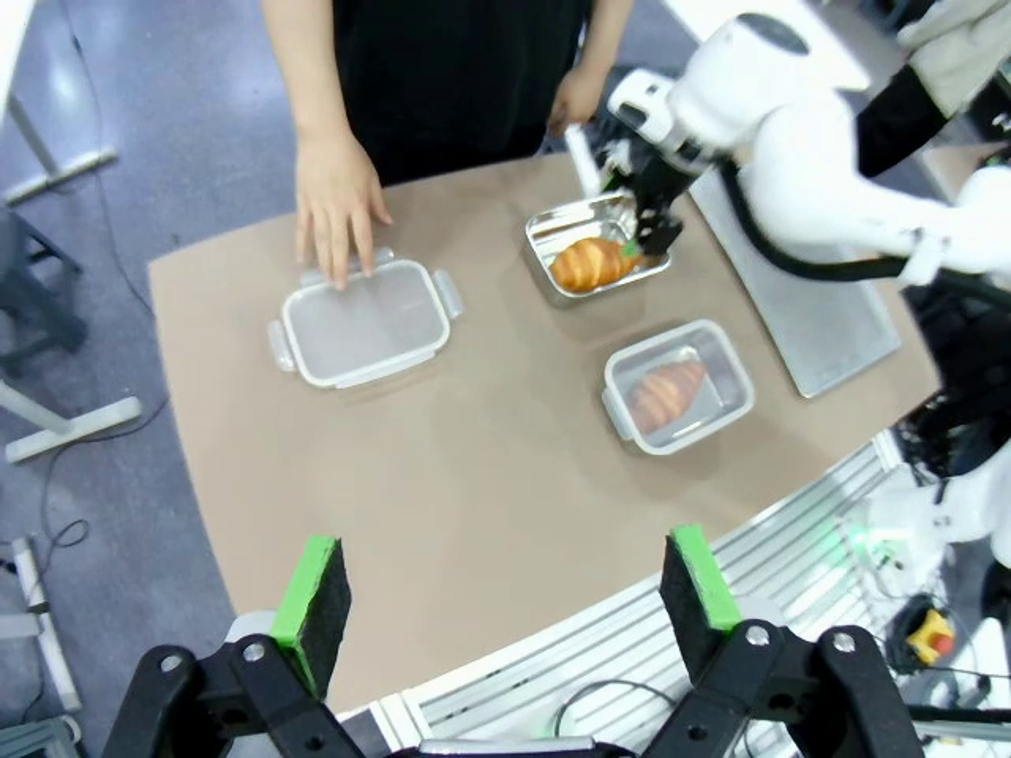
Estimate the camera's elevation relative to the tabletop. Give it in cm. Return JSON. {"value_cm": 63.9}
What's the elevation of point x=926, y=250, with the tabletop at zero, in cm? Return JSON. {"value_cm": 38.7}
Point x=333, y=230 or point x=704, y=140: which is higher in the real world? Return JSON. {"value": "point x=704, y=140"}
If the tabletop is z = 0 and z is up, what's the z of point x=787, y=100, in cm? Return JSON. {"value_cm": 37.7}
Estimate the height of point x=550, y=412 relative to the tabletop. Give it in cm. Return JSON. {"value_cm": 0.0}
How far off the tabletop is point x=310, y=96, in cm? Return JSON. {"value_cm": 17.9}
